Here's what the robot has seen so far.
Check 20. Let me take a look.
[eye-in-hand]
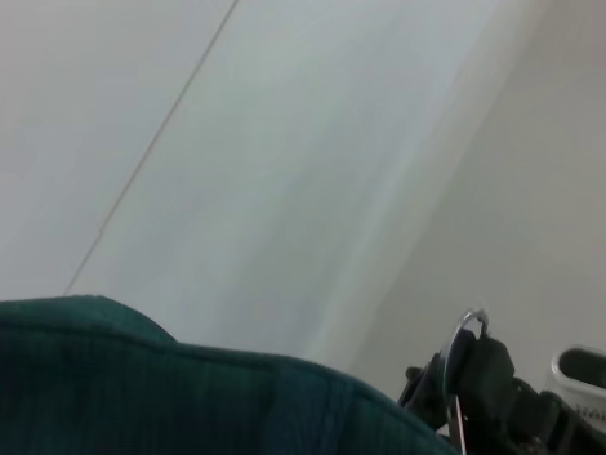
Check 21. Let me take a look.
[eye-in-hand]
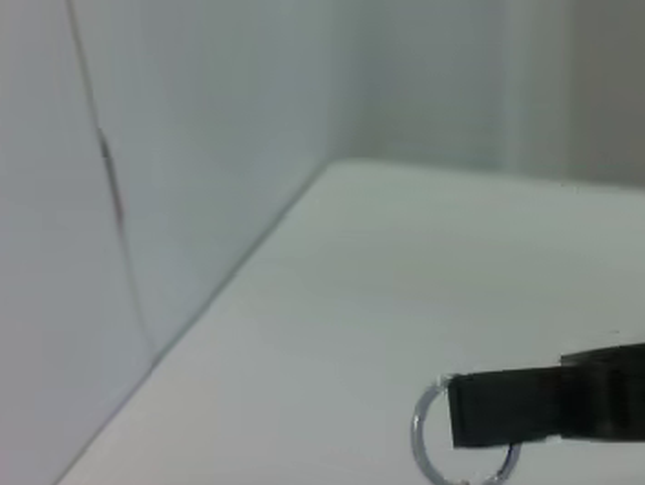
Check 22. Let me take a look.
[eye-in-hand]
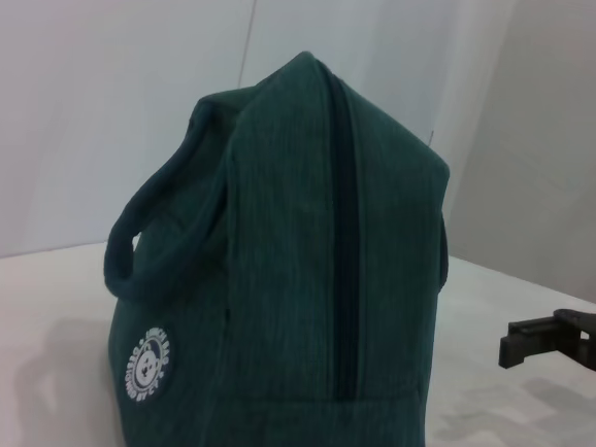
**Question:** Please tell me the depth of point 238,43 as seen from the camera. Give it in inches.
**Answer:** 26.9

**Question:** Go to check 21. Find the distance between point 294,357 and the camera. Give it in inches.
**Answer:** 25.6

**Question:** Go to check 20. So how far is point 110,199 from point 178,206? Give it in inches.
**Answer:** 4.0

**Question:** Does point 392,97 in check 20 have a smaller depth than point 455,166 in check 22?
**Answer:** yes

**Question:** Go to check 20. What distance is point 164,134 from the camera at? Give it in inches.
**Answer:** 24.7

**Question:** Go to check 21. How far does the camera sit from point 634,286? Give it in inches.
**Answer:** 27.1

